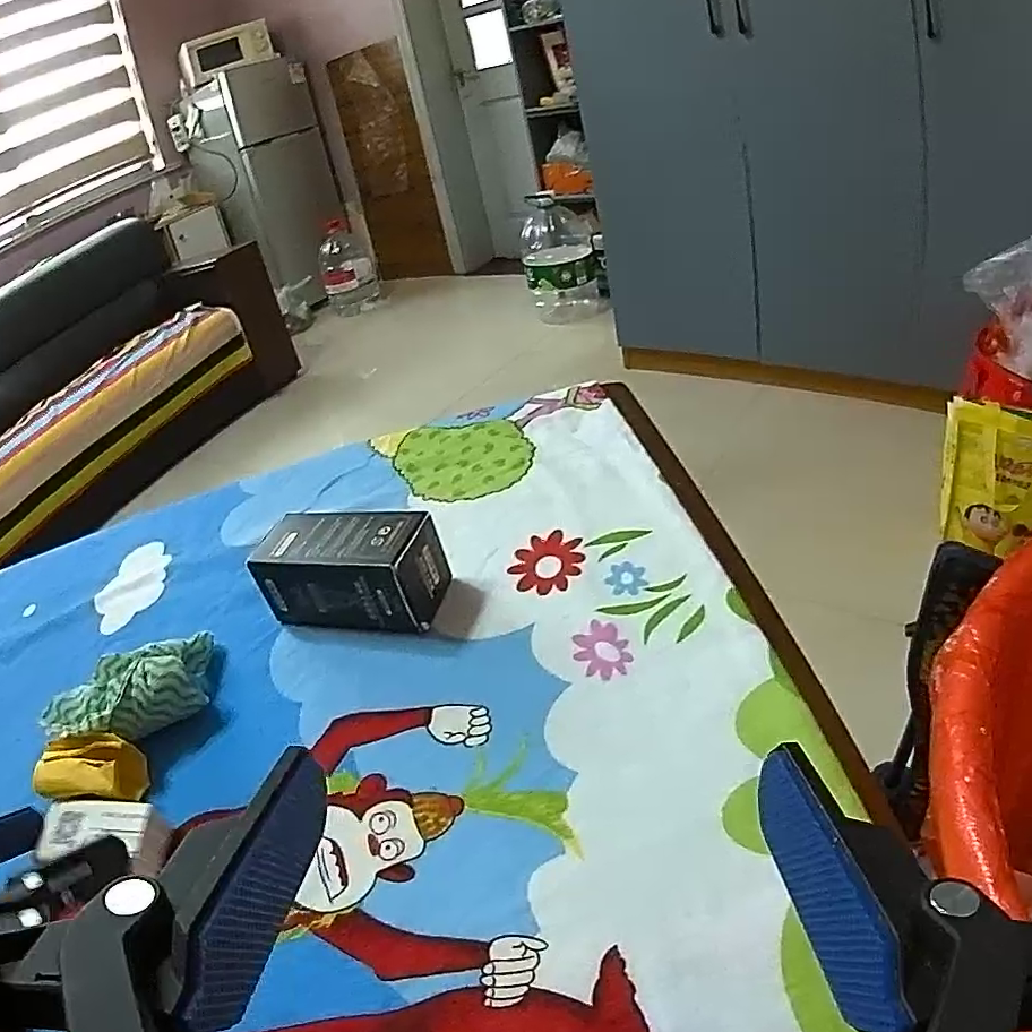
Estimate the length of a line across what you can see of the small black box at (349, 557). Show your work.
True size ~ 5.2 cm
Edges: (349, 512), (349, 627)
Apparent size = 627 - 512 = 115 px
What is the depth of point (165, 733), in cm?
28.2
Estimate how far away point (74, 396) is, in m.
1.685
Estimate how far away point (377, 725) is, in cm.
26.6
